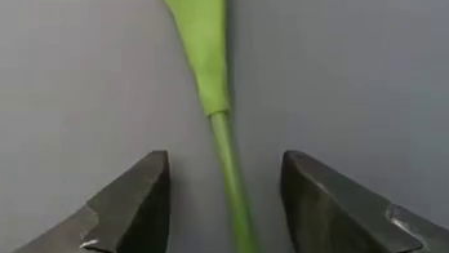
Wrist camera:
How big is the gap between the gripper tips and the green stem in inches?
0.4 inches
